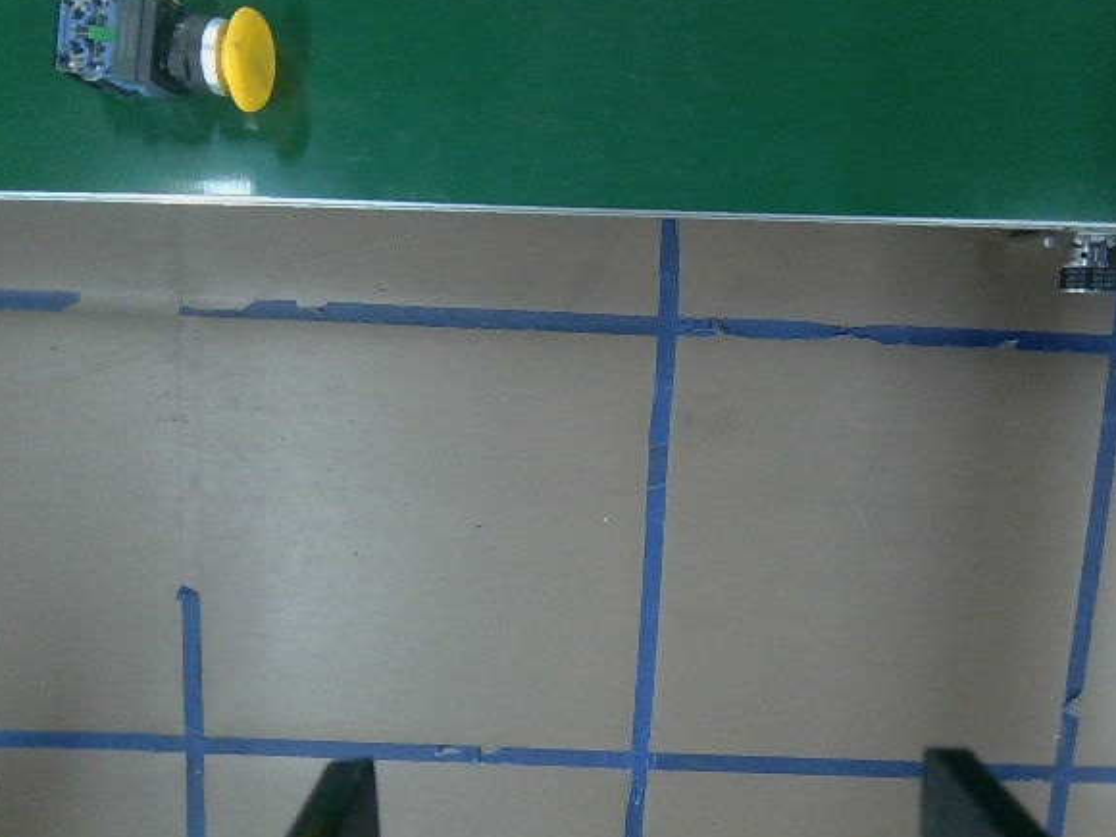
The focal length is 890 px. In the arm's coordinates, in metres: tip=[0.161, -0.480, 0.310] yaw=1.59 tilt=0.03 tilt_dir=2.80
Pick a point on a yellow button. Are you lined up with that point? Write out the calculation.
Yellow button: at (247, 47)
Spot straight below the gripper: (595, 510)
Error right in the picture: about -0.140 m
Error up in the picture: about 0.207 m
Picture right, in the arm's axes = (cos(yaw), sin(yaw)) = (cos(1.59), sin(1.59)) = (-0.019, 1.000)
Picture up, in the arm's axes = (-sin(yaw), cos(yaw)) = (-1.000, -0.019)
Move = error right * picture right + error up * picture up = -0.140 * (-0.019, 1.000) + 0.207 * (-1.000, -0.019) = (-0.204, -0.144) m
Goal = tip + move = (0.161, -0.480) + (-0.204, -0.144) = (-0.043, -0.624) m
Length of the move = sqrt((-0.204)^2 + (-0.144)^2) = 0.250 m
Lined up (within 0.02 m)? 0.250 >= 0.02, so no
